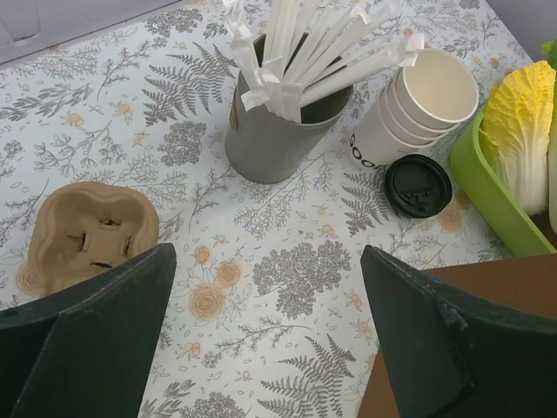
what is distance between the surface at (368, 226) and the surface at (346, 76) about 22.0 cm
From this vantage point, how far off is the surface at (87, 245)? about 34.7 cm
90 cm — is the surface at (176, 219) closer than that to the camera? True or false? true
